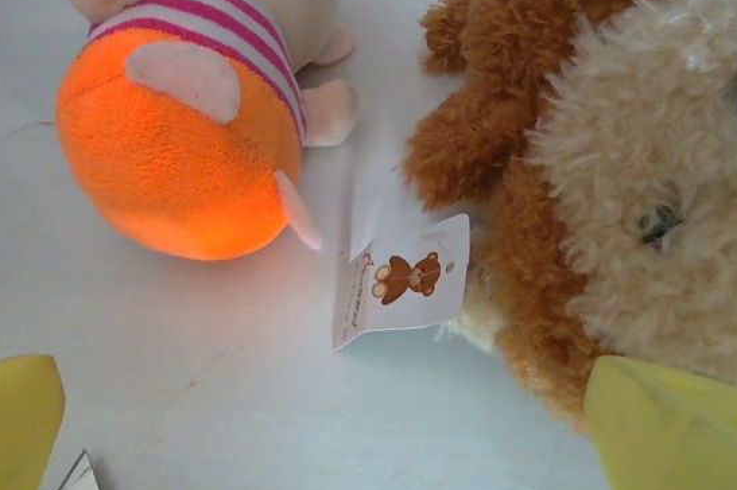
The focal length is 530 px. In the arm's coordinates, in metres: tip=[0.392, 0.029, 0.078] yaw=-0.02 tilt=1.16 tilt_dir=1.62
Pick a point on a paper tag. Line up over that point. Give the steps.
Paper tag: pixel (402, 283)
Going straight down, the gripper lands at: (358, 466)
Gap right in the image ≈ 0.016 m
Gap up in the image ≈ 0.040 m
Image right, in the arm's axes = (cos(yaw), sin(yaw)) = (cos(-0.02), sin(-0.02)) = (1.000, -0.020)
Image up, in the arm's axes = (-sin(yaw), cos(yaw)) = (0.020, 1.000)
Move = gap right × image right + gap up × image up = 0.016 × (1.000, -0.020) + 0.040 × (0.020, 1.000) = (0.017, 0.040) m
New position = tip + move = (0.392, 0.029) + (0.017, 0.040) = (0.409, 0.069) m
Distance to move = √(0.017² + 0.040²) = 0.043 m
Lined up to begin with (within 0.02 m)? 0.043 ≥ 0.02, so no
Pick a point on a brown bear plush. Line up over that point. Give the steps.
Brown bear plush: pixel (617, 129)
Going straight down, the gripper lands at: (358, 466)
Gap right in the image ≈ 0.057 m
Gap up in the image ≈ 0.037 m
Image right, in the arm's axes = (cos(yaw), sin(yaw)) = (cos(-0.02), sin(-0.02)) = (1.000, -0.020)
Image up, in the arm's axes = (-sin(yaw), cos(yaw)) = (0.020, 1.000)
Move = gap right × image right + gap up × image up = 0.057 × (1.000, -0.020) + 0.037 × (0.020, 1.000) = (0.058, 0.036) m
New position = tip + move = (0.392, 0.029) + (0.058, 0.036) = (0.450, 0.065) m
Distance to move = √(0.058² + 0.036²) = 0.068 m
Lined up to begin with (within 0.02 m)? 0.068 ≥ 0.02, so no
